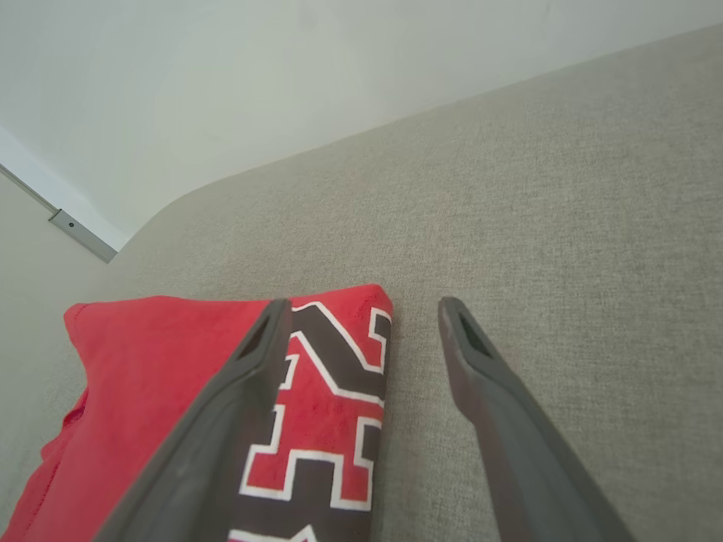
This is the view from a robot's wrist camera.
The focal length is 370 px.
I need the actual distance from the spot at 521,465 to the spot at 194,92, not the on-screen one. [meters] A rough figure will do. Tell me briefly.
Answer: 0.65 metres
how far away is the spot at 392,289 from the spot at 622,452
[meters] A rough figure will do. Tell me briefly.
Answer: 0.11 metres or so.
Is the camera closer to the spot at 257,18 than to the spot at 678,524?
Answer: no
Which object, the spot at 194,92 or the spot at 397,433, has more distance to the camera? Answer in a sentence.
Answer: The spot at 194,92 sits farther back.
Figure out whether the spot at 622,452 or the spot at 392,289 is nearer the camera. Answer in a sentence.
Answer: It looks like the spot at 622,452 is nearer.
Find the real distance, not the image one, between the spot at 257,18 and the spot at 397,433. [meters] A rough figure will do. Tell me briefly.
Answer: Looks like 0.51 metres.
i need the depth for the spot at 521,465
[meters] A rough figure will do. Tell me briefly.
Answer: Roughly 0.06 metres from the viewpoint.
